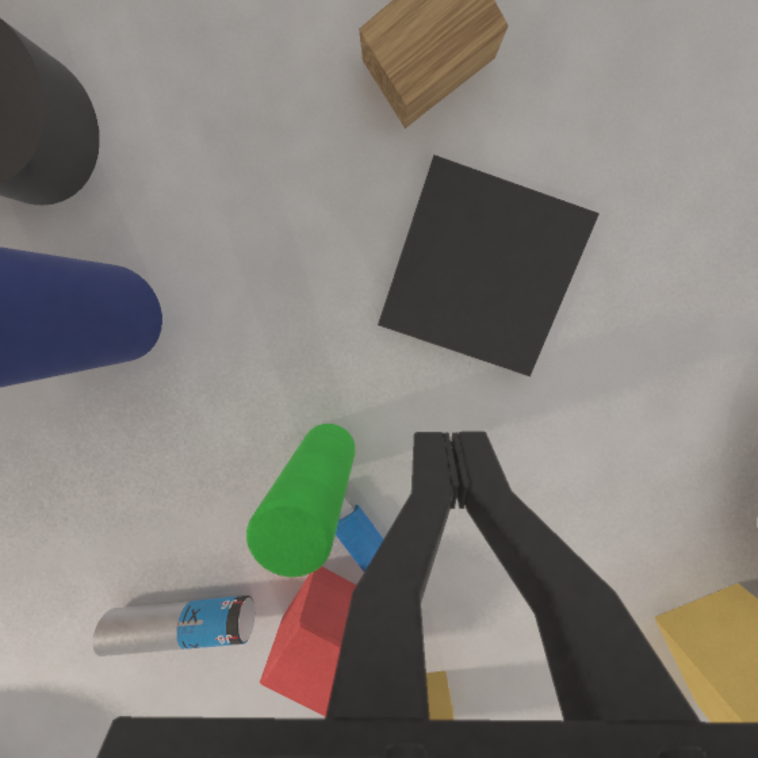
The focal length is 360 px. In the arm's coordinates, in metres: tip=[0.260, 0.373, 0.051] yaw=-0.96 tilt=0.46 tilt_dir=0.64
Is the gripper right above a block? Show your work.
Block: pixel (429, 49)
Where the gripper would land: (433, 408)
Gap right in the image ≈ -0.004 m
Gap up in the image ≈ 0.120 m
Image right, in the arm's axes = (cos(yaw), sin(yaw)) = (cos(-0.96), sin(-0.96)) = (0.574, -0.819)
Image up, in the arm's axes = (-sin(yaw), cos(yaw)) = (0.819, 0.574)
Move = gap right × image right + gap up × image up = -0.004 × (0.574, -0.819) + 0.120 × (0.819, 0.574) = (0.096, 0.072) m
New position = tip + move = (0.260, 0.373) + (0.096, 0.072) = (0.356, 0.445) m
Length of the move = √(0.096² + 0.072²) = 0.120 m
Lined up (within 0.02 m)? 0.120 ≥ 0.02, so no
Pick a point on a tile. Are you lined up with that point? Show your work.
Tile: pixel (485, 265)
Where the gripper would land: (433, 408)
Gap right in the image ≈ 0.019 m
Gap up in the image ≈ 0.056 m
Image right, in the arm's axes = (cos(yaw), sin(yaw)) = (cos(-0.96), sin(-0.96)) = (0.574, -0.819)
Image up, in the arm's axes = (-sin(yaw), cos(yaw)) = (0.819, 0.574)
Move = gap right × image right + gap up × image up = 0.019 × (0.574, -0.819) + 0.056 × (0.819, 0.574) = (0.057, 0.017) m
New position = tip + move = (0.260, 0.373) + (0.057, 0.017) = (0.317, 0.390) m
Length of the move = √(0.057² + 0.017²) = 0.059 m
Lined up (within 0.02 m)? 0.059 ≥ 0.02, so no
